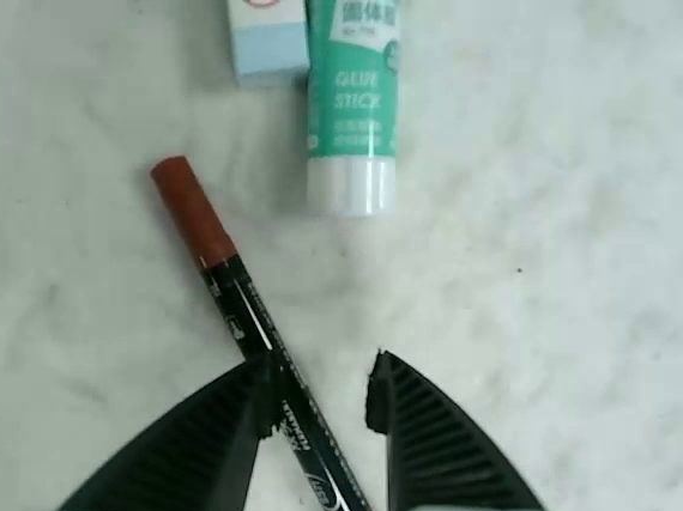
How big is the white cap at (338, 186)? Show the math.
Real span ≈ 1.9 cm
Edge pixels: (308, 186), (394, 186)
Span in pixels = 394 − 308 = 86 px
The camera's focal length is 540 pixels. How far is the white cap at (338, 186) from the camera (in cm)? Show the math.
Depth = focal length × real span ÷ span in pixels = 540 × 1.9 ÷ 86 = 11.9 cm
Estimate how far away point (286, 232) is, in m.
0.13
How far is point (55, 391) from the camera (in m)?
0.13
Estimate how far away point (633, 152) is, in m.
0.14
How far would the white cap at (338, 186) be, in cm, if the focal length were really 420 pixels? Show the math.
Depth = focal length × real span ÷ span in pixels = 420 × 1.9 ÷ 86 = 9.3 cm
